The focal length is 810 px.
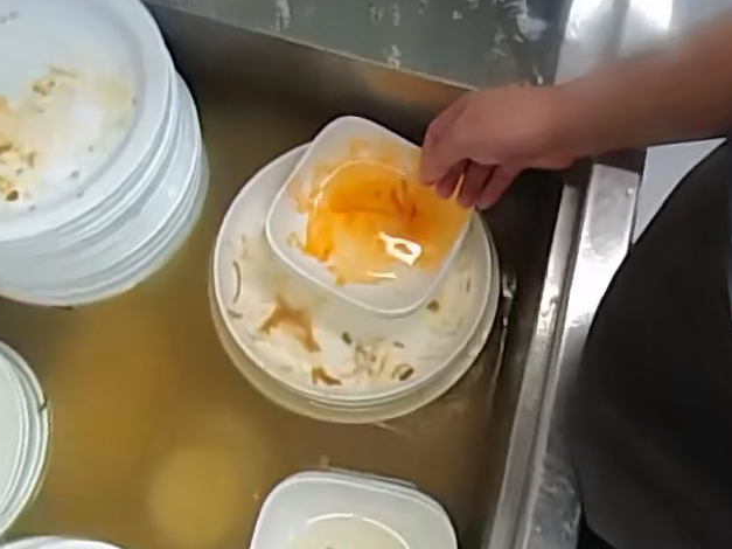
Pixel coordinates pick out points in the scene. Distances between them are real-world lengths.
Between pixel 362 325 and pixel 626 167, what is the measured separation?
258mm

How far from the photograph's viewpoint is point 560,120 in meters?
0.555

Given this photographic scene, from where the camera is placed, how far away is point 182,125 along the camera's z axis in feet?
2.090

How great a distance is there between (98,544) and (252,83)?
15.96 inches

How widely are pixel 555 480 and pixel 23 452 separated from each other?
0.426 metres

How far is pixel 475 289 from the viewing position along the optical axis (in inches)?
27.41

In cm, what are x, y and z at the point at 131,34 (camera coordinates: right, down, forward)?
(-18.1, -18.6, 60.9)

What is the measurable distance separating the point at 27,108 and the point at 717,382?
51.3cm

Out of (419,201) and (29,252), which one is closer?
(29,252)

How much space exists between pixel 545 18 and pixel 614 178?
0.289 m

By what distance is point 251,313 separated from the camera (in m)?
0.690

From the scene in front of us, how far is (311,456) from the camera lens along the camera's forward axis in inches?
28.27

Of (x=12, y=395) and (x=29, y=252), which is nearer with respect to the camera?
(x=29, y=252)

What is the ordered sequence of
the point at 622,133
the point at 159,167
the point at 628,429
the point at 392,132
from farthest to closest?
1. the point at 392,132
2. the point at 159,167
3. the point at 622,133
4. the point at 628,429

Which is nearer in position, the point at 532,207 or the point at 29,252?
the point at 29,252

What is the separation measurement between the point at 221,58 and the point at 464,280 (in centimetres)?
28.7

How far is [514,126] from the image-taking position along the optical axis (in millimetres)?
564

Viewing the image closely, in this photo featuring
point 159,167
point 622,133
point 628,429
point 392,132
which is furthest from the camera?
point 392,132

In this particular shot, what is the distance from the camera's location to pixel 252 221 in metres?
0.718

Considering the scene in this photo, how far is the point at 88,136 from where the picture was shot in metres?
0.587

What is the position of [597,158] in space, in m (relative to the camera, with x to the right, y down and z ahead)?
(0.166, -0.084, 0.569)

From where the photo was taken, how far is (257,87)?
735 mm

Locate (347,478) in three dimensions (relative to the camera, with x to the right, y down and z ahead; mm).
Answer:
(-13, 152, 633)
